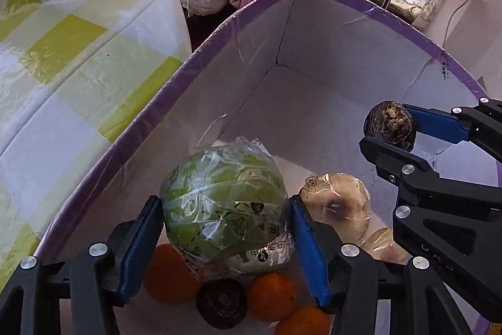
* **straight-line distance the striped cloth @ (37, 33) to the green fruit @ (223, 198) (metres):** 0.19
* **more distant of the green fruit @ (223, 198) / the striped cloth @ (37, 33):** striped cloth
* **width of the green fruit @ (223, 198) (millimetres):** 53
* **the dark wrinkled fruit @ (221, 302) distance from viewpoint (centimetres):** 15
